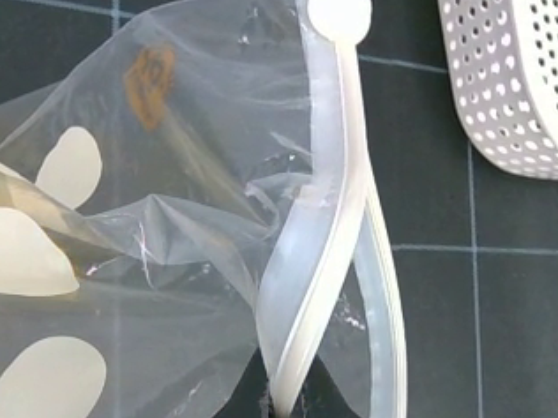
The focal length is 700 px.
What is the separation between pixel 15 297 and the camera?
0.952 feet

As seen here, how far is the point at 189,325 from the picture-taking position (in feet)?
1.02

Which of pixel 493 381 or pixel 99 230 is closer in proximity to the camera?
pixel 99 230

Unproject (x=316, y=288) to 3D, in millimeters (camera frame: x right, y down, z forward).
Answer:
(7, 14, 121)

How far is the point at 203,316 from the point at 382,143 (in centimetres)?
15.2

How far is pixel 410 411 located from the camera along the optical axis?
1.230 ft

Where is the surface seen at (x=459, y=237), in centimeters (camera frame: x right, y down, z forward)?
(10.8, 1.7, 40.9)

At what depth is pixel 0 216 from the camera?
0.28 meters

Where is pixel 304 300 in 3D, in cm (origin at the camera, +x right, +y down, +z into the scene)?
(0.5, 1.6, 12.0)

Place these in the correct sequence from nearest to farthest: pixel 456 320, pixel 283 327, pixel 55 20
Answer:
pixel 283 327 < pixel 55 20 < pixel 456 320

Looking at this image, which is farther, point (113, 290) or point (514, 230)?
point (514, 230)

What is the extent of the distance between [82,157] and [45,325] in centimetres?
7.8

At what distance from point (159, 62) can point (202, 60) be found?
2.0 cm

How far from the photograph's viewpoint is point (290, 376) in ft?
0.37

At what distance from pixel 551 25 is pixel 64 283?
35.2 cm

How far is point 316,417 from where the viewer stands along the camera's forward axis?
101 mm

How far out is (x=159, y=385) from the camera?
30.5 centimetres

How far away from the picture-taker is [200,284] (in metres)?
0.31

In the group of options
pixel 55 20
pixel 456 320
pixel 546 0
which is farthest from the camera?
pixel 546 0

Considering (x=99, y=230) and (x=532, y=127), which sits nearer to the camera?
(x=99, y=230)

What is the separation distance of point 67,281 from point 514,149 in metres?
0.25

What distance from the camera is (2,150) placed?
1.014ft

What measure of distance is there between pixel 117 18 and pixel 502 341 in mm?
280
